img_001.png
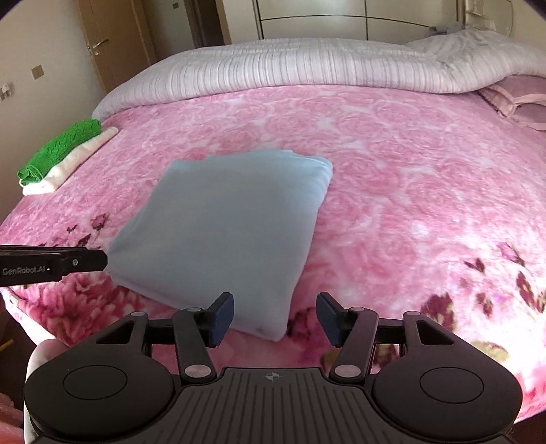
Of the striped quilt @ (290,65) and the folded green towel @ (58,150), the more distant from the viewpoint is the striped quilt.
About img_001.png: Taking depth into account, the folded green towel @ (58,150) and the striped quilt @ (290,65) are 72.4 cm apart.
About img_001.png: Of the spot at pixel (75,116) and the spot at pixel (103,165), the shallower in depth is the spot at pixel (103,165).
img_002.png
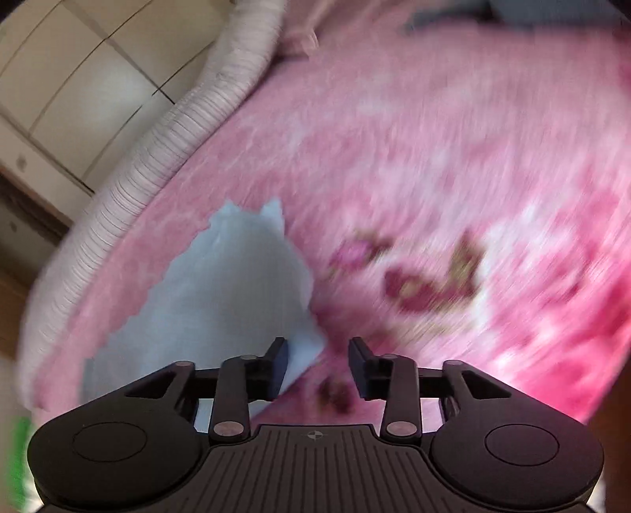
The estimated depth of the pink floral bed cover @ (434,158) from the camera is 21.5 cm.
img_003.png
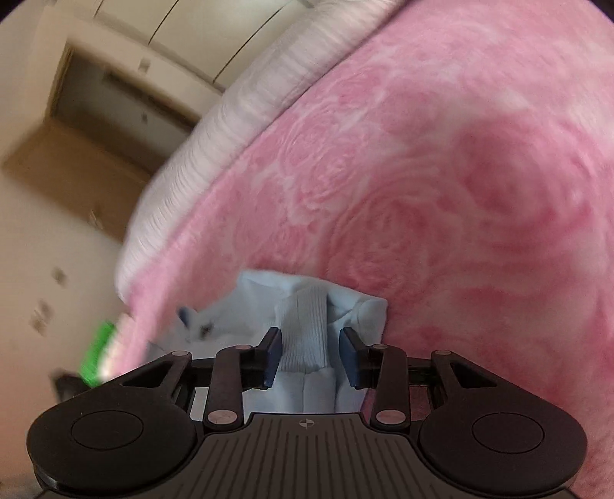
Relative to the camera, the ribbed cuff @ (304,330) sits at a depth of 13.5 cm.
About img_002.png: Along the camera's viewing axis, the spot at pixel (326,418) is 15.4 cm out.
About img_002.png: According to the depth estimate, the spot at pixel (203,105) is 58.6 cm from the camera.
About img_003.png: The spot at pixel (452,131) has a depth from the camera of 15.0 cm.
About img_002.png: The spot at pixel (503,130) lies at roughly 18.6 cm from the camera.
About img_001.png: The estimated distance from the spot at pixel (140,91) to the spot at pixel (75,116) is 119.7 cm.
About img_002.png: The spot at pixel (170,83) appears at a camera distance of 148.2 cm.
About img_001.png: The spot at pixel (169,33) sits 162.4 cm from the camera.
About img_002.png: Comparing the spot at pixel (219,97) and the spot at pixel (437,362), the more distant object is the spot at pixel (219,97).
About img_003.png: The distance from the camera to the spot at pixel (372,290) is 14.6 cm.
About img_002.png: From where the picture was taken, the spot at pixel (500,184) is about 16.7 cm away.
